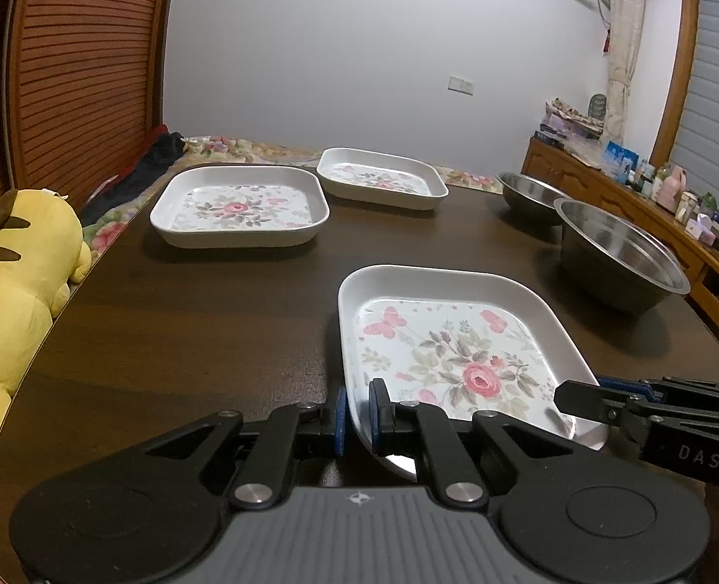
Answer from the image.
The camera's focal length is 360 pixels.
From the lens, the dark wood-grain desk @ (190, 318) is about 7.8 inches away.
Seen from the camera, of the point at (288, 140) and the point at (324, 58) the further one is the point at (288, 140).
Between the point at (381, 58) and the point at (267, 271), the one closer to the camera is the point at (267, 271).
